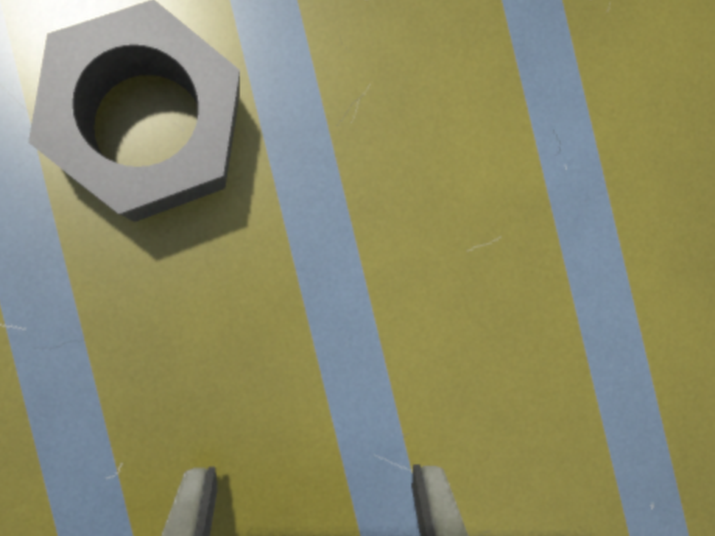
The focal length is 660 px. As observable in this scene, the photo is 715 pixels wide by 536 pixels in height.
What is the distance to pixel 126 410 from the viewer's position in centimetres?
12.5

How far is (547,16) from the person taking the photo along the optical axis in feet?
0.465

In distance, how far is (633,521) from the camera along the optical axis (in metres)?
0.143

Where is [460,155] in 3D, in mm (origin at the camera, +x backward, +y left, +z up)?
(-138, -21, 23)

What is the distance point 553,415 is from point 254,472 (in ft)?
0.206

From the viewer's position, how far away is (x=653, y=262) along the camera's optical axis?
0.145 meters

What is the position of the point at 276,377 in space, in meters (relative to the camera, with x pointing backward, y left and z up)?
(-0.130, 0.016, -0.022)

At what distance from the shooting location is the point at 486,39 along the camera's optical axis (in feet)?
0.457

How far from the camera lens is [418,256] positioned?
136mm

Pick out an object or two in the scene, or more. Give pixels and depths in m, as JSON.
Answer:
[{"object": "nut", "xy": [112, 61], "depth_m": 0.115}]

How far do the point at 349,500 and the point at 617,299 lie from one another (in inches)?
2.76

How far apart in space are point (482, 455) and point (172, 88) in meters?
0.097

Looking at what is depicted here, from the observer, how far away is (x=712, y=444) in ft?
0.482

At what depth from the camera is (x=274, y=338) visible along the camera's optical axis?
0.130m
